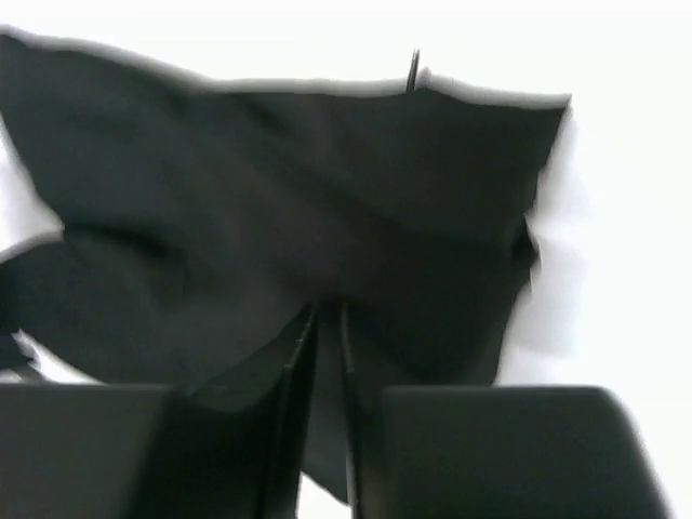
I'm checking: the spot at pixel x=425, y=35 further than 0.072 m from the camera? yes
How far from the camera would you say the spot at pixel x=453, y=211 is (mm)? 167
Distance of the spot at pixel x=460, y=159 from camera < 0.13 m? no
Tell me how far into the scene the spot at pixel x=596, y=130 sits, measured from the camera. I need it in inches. 5.8
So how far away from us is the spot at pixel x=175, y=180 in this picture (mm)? 223
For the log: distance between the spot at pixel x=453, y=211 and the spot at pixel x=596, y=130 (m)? 0.057
